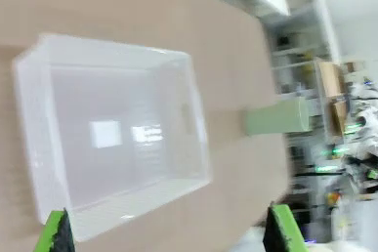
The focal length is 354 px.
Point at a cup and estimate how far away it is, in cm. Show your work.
Position in the image: (278, 117)
Edges: (275, 103), (277, 133)
Apparent span = √((277 − 275)² + (133 − 103)²) = 30 px
Real span ≈ 7.1 cm
Distance from the camera = focal length × real span ÷ apparent span = 354 × 7.1 ÷ 30 = 83.8 cm
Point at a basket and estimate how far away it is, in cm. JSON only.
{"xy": [109, 134], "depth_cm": 49.4}
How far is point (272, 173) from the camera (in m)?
0.961
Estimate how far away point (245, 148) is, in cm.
84.5
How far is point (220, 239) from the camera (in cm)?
67.7
